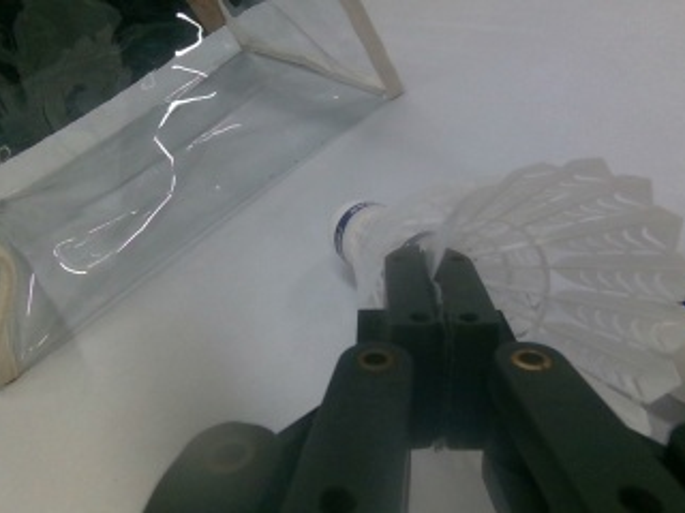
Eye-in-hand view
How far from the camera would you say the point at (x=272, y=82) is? 13.2 in
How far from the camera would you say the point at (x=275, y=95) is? 12.6 in
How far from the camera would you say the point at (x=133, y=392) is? 7.4 in
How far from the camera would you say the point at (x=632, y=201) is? 4.5 in
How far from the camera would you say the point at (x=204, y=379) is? 7.0 in
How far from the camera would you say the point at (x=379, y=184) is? 8.5 in
